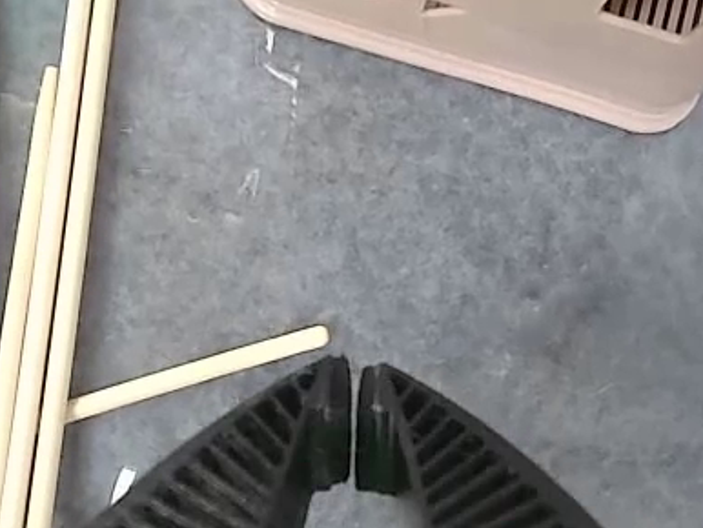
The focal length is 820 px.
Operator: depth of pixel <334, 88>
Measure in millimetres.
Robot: 241 millimetres or so.
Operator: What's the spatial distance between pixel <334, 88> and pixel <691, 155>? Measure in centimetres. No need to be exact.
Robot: Straight line: 11 centimetres.
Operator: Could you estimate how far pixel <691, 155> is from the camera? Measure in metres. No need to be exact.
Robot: Depth: 0.24 metres.
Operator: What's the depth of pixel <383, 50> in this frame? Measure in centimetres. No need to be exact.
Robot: The camera is 24 centimetres from pixel <383, 50>.
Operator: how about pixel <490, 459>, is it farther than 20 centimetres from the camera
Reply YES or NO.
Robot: NO
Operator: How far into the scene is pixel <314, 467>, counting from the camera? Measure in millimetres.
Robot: It's about 120 millimetres away.
